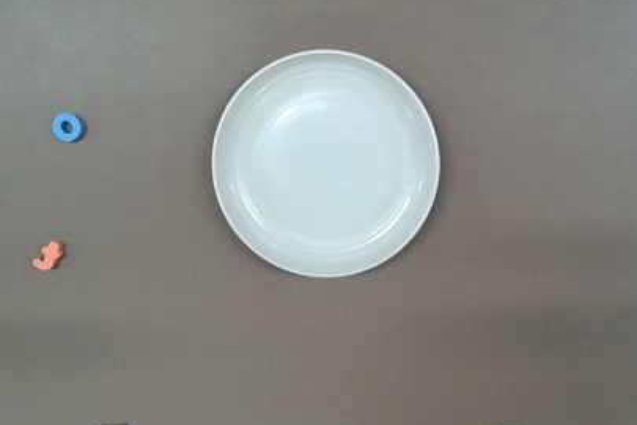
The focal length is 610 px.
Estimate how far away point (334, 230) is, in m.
0.560
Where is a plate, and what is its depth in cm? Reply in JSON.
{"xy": [326, 148], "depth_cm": 54.7}
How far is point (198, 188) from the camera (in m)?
0.557
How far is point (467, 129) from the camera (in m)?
0.549
